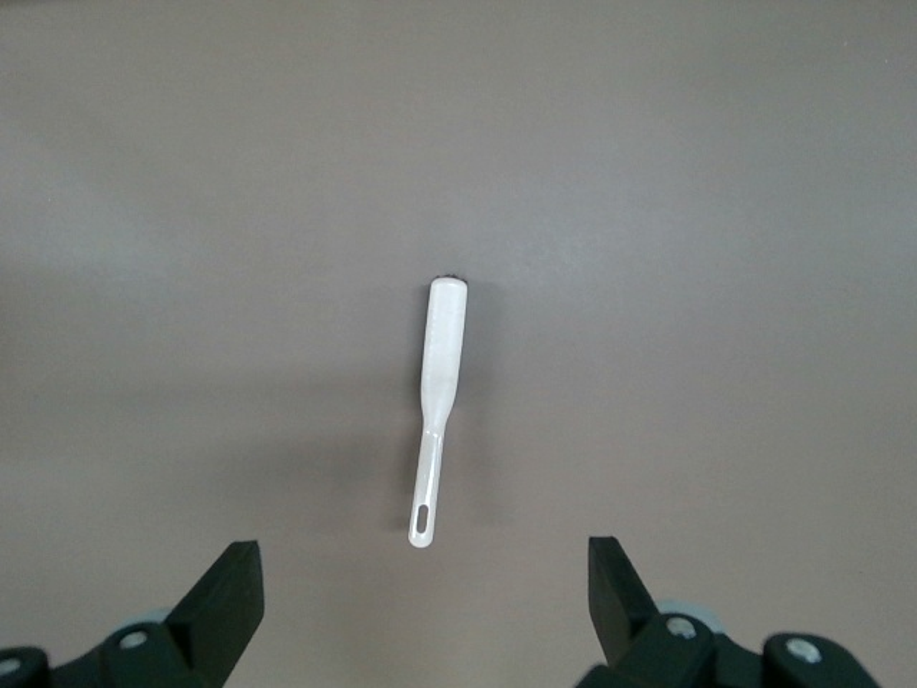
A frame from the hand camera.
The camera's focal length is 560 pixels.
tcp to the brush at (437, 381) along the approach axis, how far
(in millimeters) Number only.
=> 414
